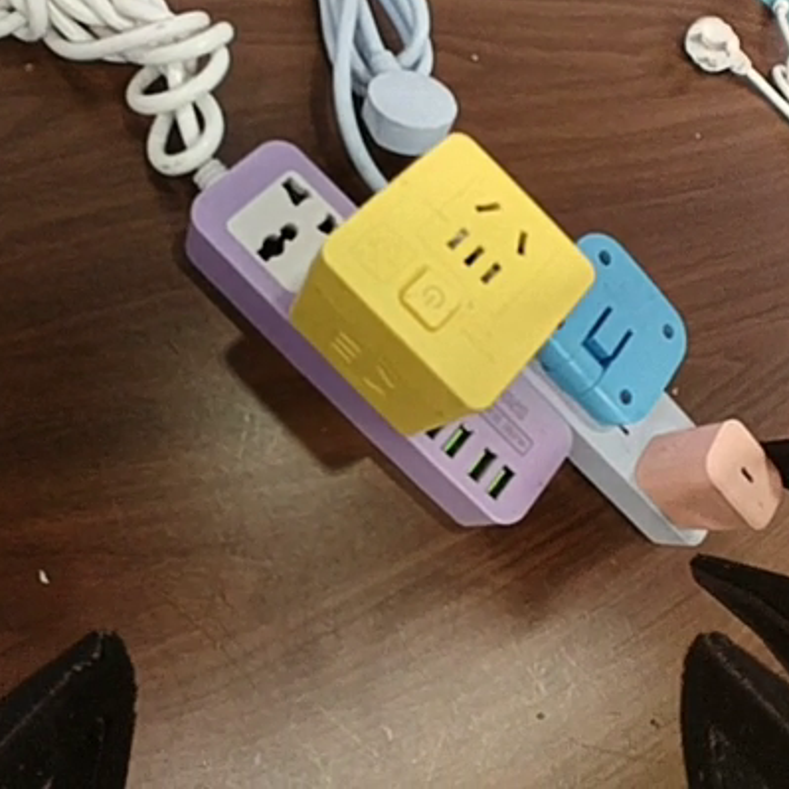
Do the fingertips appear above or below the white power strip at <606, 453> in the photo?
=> Below
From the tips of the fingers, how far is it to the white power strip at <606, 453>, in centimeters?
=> 17.4 centimeters
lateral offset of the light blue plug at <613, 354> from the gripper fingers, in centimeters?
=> 7.7 centimeters right
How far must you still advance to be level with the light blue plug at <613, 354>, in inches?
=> 6.1 inches
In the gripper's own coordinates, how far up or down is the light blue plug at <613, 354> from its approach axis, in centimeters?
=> 2.0 centimeters down
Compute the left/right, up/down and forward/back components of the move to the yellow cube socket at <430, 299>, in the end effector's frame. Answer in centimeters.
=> 0.5 centimeters right / 2.6 centimeters up / 9.2 centimeters forward
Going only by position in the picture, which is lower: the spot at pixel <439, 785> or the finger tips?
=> The spot at pixel <439, 785>
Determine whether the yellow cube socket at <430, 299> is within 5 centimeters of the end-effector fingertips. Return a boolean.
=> False
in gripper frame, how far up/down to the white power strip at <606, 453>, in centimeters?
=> 5.8 centimeters down
